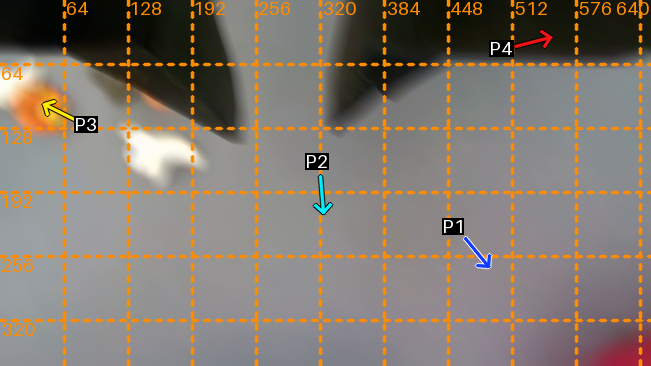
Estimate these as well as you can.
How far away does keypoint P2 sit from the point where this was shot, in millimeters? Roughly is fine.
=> Depth: 142 mm.
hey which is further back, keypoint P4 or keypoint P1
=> Keypoint P1 is more distant.
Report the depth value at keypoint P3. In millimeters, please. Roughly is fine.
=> About 169 mm from the camera.
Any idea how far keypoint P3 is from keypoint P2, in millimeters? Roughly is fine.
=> Best guess: 157 mm.
